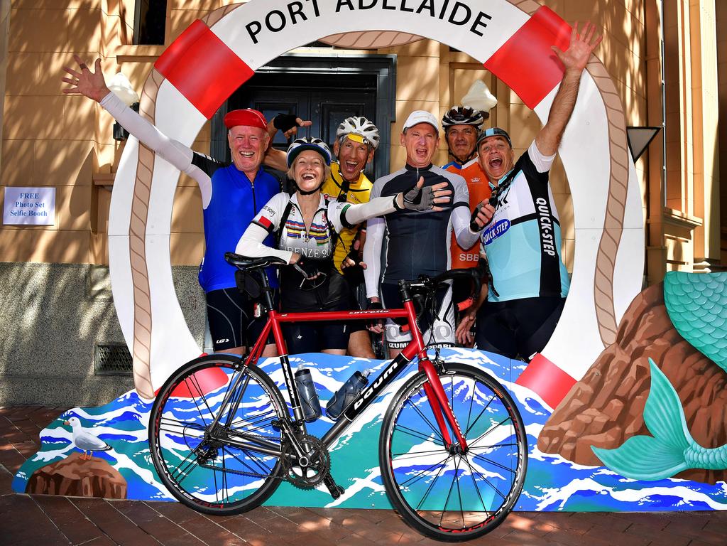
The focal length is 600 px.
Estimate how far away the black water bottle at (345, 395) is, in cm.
302.8
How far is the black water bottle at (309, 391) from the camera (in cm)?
302.0
